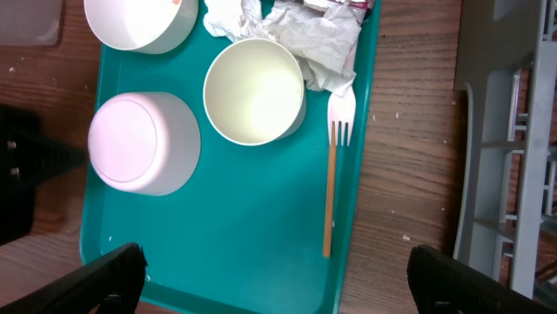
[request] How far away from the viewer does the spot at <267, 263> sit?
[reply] 11.3 inches
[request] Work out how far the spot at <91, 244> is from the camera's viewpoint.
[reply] 13.1 inches
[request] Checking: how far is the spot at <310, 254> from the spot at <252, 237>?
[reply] 2.4 inches
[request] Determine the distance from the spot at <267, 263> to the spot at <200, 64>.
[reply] 8.7 inches
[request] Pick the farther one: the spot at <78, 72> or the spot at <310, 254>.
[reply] the spot at <78, 72>
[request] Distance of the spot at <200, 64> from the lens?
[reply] 12.1 inches
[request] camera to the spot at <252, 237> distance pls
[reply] 11.5 inches
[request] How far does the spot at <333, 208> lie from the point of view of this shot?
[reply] 10.6 inches
